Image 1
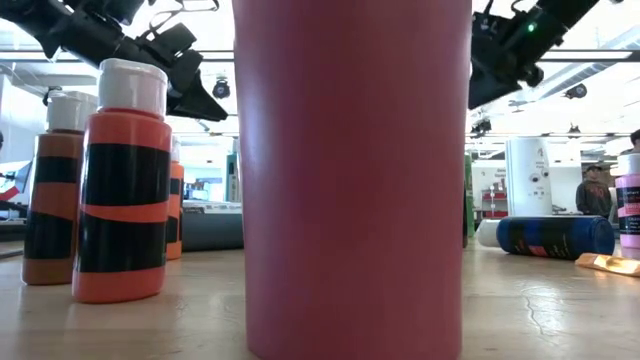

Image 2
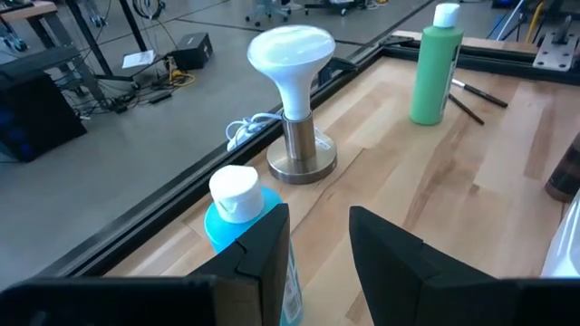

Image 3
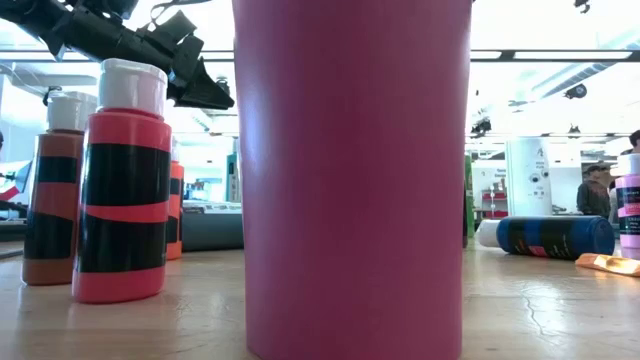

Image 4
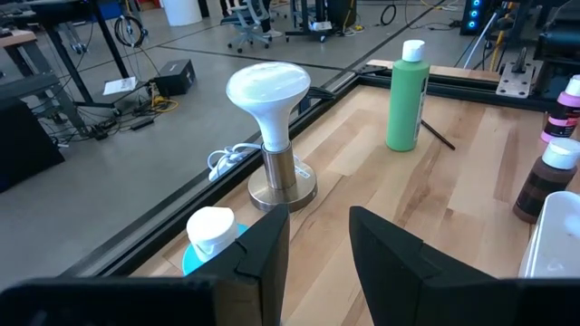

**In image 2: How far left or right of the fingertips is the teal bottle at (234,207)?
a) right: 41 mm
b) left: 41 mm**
b

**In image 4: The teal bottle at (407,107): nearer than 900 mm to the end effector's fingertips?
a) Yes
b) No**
a

